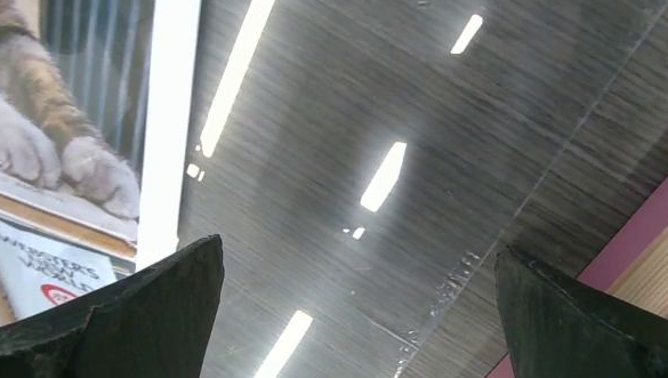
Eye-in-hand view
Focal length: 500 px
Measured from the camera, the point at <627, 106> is 0.12 meters away.
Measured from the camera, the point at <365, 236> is 0.16 meters away.
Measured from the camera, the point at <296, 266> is 0.18 meters away.
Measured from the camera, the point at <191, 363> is 0.13 meters away.
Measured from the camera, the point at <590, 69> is 0.12 meters away.
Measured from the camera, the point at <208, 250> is 0.14 meters away.
